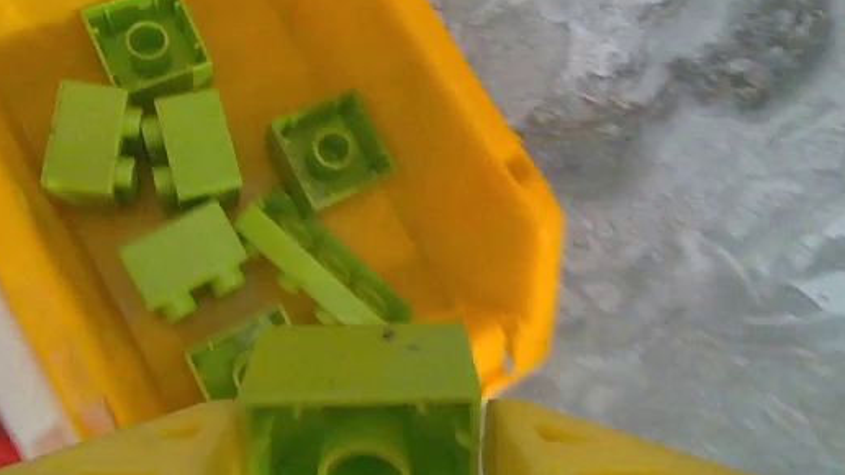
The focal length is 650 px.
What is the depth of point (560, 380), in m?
0.235
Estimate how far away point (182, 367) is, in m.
0.204
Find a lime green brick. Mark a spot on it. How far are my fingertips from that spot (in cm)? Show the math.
Where the fingertips would meet: pixel (367, 436), depth ~ 9.3 cm
Lime green brick: pixel (359, 413), depth ~ 9.0 cm
Ahead = object depth - fingertip depth = 9.0 - 9.3 = -0.3 cm
Right of the fingertips ~ -0.1 cm
Down from the fingertips ~ -0.4 cm
Straight-line distance = sqrt(ahead**2 + right**2 + down**2) = sqrt((-0.3)**2 + (-0.1)**2 + (-0.4)**2) = 0.5 cm
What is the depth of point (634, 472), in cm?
6.9
